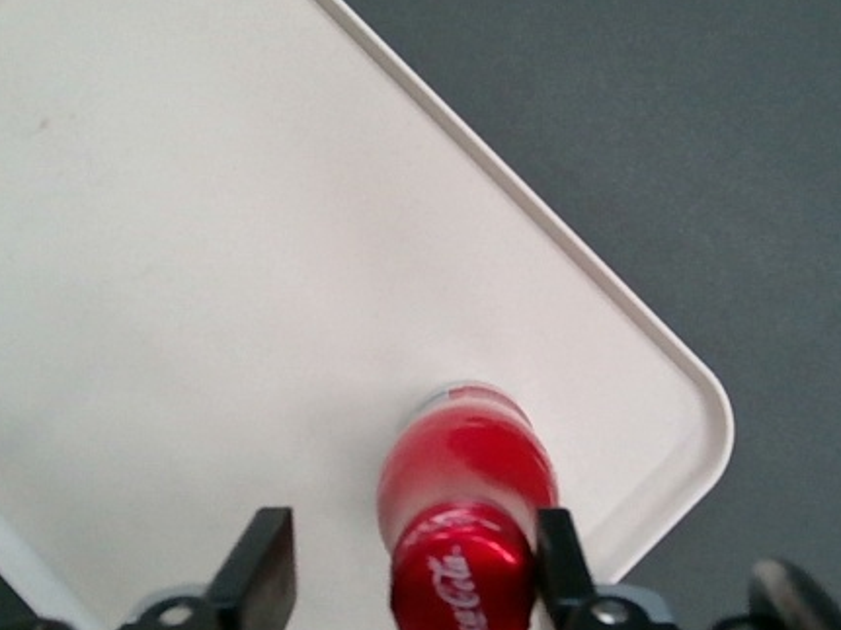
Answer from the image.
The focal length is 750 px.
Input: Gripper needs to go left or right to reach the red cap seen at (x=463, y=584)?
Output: right
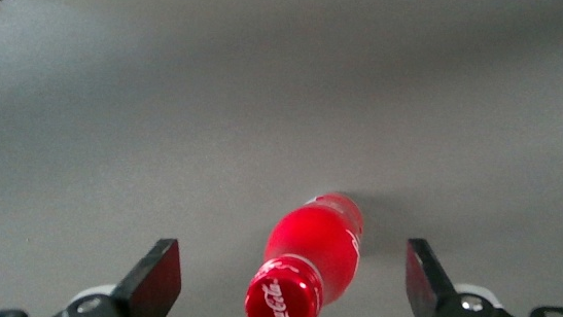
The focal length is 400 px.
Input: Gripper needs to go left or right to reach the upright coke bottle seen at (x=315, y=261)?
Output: right
